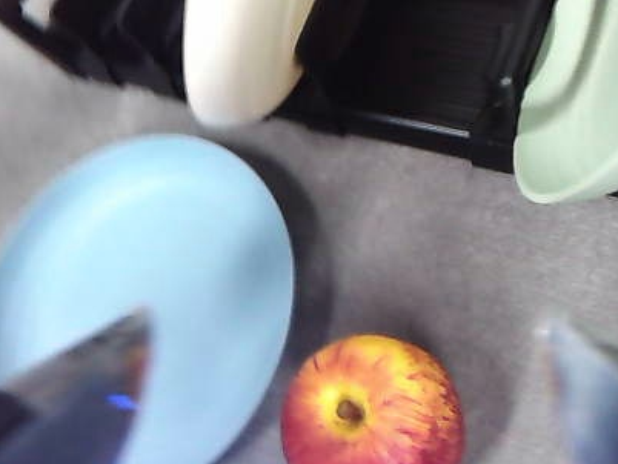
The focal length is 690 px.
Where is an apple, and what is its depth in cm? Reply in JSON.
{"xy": [371, 424], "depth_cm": 25.9}
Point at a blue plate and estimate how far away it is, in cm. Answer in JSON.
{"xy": [159, 225], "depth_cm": 40.6}
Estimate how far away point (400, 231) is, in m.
0.36
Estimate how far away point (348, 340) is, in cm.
28.3
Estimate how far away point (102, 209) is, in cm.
42.3
